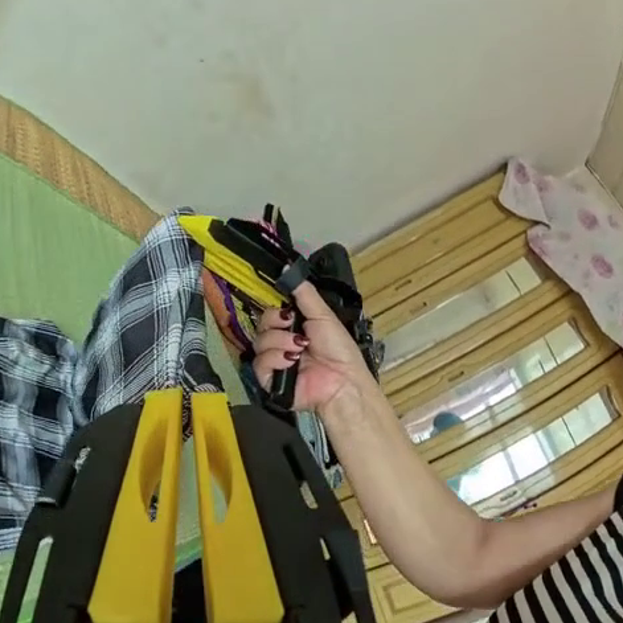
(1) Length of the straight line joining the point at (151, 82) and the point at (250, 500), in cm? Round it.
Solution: 109 cm
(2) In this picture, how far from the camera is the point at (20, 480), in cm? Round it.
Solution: 24 cm
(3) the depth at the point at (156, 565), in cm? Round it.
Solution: 5 cm
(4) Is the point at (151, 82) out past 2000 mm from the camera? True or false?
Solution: false
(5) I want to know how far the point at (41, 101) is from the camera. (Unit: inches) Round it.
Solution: 28 in
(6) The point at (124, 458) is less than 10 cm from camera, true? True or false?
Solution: true
